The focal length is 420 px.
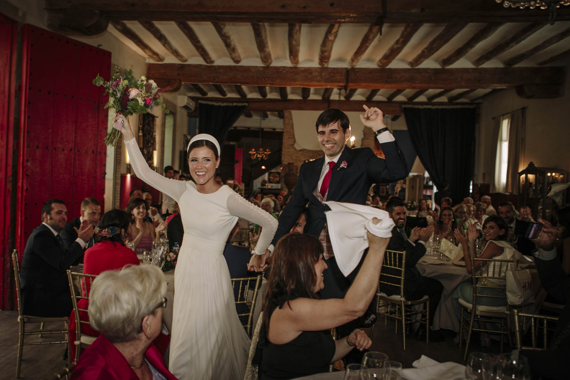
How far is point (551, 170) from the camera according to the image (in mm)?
8406

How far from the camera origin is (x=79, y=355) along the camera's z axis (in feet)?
9.21

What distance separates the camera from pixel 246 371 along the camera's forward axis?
1864 mm

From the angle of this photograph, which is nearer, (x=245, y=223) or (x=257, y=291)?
(x=257, y=291)

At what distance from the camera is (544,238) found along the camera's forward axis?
2.22m

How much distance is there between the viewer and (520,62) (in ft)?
29.2

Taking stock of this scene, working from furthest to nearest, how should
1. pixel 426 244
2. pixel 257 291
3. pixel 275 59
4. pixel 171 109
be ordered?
1. pixel 171 109
2. pixel 275 59
3. pixel 426 244
4. pixel 257 291

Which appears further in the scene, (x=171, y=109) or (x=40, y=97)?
(x=171, y=109)

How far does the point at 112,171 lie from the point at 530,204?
846 cm

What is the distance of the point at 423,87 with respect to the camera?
912cm

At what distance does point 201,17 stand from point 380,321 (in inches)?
186

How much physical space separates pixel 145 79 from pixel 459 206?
5758 mm

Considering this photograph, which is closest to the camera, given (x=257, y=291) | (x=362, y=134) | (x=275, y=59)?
(x=257, y=291)

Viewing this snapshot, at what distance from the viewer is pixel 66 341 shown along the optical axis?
3.41 m

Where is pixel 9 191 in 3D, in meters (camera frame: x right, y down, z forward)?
(-3.20, 0.02, 4.84)

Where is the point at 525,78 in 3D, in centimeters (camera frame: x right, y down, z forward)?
(515, -240, 893)

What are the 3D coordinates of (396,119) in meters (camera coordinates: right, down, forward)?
(4.01, -2.55, 15.02)

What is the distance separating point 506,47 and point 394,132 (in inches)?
289

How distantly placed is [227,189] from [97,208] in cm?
248

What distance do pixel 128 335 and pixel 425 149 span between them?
13138 mm

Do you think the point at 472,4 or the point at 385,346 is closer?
the point at 385,346

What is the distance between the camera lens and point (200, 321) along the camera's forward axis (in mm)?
2254

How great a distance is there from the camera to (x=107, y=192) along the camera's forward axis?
7.55 m
